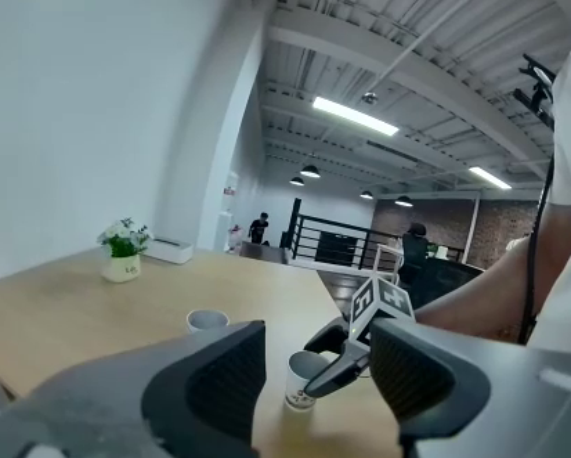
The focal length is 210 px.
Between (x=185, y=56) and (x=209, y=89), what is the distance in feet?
0.986

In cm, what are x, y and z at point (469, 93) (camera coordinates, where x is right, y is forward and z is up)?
(193.1, 144.9, 142.8)

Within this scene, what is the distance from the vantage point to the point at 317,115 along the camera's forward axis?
9.773ft

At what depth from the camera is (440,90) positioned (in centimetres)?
143.6

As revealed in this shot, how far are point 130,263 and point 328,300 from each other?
70.2 centimetres

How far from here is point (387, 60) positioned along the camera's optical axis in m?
1.375

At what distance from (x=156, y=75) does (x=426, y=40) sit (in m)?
2.125

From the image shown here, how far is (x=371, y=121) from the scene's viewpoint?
2136mm

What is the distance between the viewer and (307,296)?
0.796 metres

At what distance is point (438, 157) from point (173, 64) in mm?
4021

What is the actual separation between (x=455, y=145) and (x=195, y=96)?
3.694 metres

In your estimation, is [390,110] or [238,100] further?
[390,110]

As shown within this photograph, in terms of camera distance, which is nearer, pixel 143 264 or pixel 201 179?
pixel 143 264

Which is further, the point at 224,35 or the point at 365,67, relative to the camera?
the point at 365,67

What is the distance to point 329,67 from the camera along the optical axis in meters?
1.953

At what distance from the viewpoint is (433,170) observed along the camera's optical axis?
362.7 cm

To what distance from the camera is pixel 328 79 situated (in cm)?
217.6

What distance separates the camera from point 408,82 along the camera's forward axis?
148.7cm

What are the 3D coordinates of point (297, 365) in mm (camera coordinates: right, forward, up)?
(16, 307, -221)

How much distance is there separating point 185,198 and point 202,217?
0.533ft

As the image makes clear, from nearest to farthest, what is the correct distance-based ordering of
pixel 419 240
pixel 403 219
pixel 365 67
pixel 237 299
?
pixel 237 299, pixel 365 67, pixel 419 240, pixel 403 219

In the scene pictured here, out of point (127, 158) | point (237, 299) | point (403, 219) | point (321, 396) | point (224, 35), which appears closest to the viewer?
point (321, 396)

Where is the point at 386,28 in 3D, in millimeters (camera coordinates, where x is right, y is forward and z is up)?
(850, 1231, 1768)
